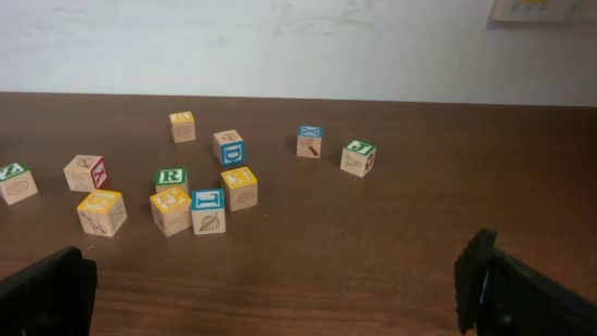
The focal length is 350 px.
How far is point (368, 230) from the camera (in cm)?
34.7
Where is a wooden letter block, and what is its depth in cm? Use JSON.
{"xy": [14, 182], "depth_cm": 37.6}
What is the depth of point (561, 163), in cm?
45.9
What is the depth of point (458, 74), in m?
0.61
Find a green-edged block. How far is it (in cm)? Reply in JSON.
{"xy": [359, 146], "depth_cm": 43.4}
